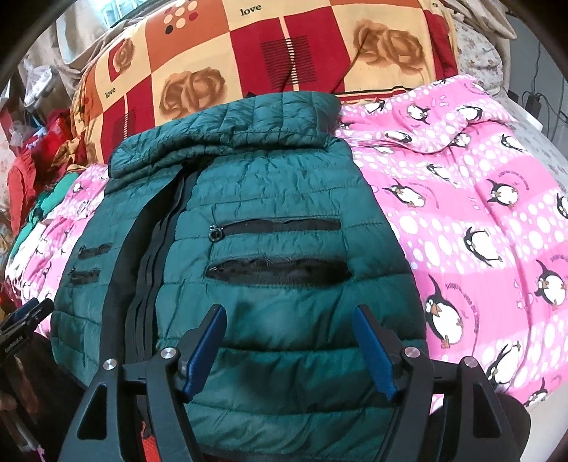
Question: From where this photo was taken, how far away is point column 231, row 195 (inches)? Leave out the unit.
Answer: 9

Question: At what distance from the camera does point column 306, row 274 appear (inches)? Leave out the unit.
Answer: 6

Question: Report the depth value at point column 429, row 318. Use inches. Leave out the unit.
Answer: 6

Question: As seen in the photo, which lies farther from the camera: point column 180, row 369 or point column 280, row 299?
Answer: point column 280, row 299

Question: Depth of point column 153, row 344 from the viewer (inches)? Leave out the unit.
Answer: 6

